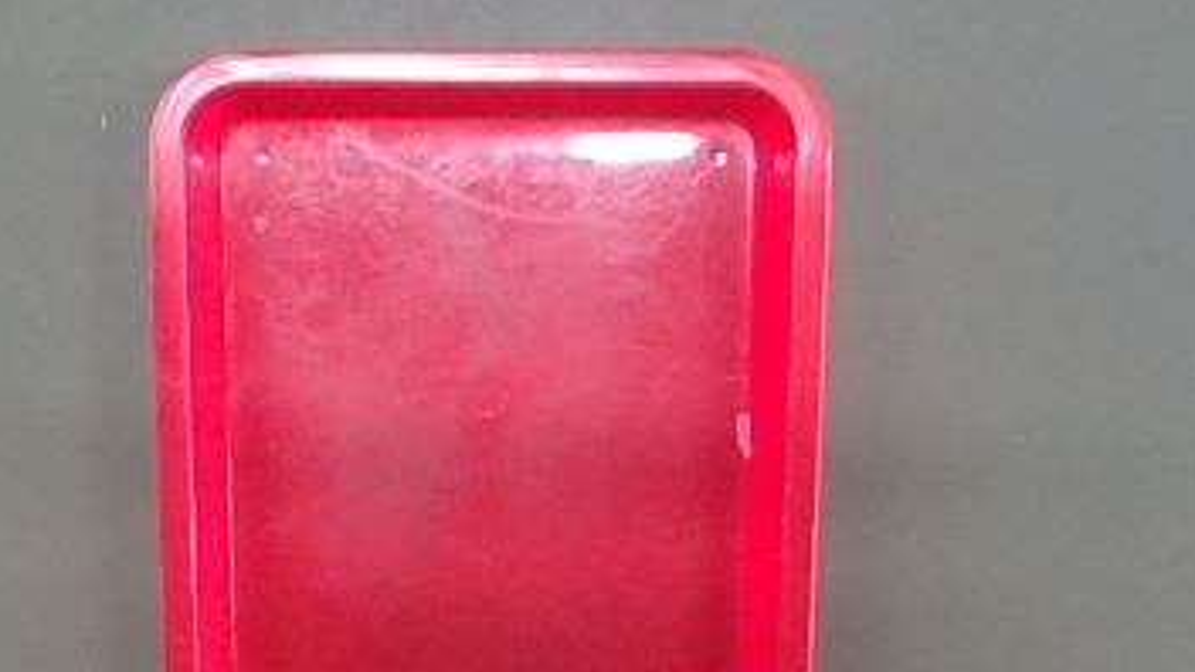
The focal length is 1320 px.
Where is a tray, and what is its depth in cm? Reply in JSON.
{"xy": [490, 456], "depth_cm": 55.3}
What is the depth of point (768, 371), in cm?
53.5
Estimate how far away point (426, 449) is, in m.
0.554
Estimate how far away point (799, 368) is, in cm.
52.3
